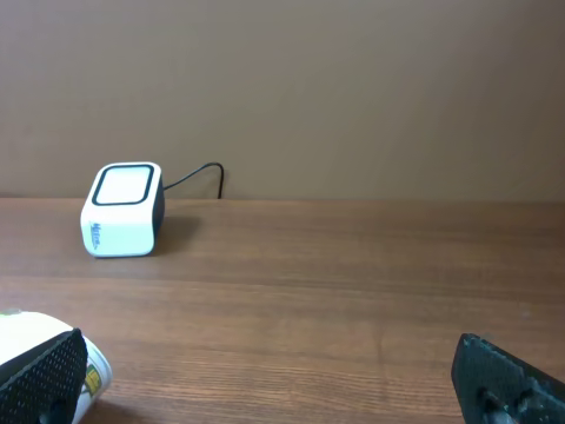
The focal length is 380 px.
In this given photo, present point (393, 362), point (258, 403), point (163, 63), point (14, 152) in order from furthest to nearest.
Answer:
point (14, 152) > point (163, 63) > point (393, 362) > point (258, 403)

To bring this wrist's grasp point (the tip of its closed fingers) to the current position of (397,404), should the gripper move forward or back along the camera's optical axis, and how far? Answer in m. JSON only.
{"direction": "forward", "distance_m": 0.198}

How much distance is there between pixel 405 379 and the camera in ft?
1.028

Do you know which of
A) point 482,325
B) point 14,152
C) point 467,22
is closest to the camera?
point 482,325

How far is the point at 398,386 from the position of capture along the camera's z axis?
30.7 cm

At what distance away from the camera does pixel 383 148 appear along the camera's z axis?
588mm

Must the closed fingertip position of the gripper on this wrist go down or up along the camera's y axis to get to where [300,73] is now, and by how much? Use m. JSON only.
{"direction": "up", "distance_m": 0.232}

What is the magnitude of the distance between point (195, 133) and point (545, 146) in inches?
20.67

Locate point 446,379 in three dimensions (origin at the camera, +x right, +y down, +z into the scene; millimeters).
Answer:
(133, 136, 313)

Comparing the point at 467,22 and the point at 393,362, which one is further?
the point at 467,22

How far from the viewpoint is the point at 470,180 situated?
602 millimetres

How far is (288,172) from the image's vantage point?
2.016 ft

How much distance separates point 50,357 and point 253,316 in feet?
1.026

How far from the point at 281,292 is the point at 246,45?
345 millimetres

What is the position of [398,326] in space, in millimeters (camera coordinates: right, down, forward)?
(111, 110, 368)

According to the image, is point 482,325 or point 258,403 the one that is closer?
point 258,403

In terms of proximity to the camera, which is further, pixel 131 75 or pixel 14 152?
pixel 14 152

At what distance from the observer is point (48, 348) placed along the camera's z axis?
0.259 ft

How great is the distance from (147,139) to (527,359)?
561 mm

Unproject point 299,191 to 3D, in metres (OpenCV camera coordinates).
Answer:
(0.028, -0.034, 0.629)

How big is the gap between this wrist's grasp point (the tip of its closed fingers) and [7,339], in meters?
0.223

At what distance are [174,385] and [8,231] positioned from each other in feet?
1.349

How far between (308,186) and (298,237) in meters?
0.128

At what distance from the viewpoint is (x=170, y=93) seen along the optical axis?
0.568 m

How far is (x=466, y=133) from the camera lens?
570 mm

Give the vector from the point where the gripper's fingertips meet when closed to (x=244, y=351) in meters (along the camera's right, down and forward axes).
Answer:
(-0.031, 0.090, 0.245)

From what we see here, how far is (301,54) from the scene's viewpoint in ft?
1.750
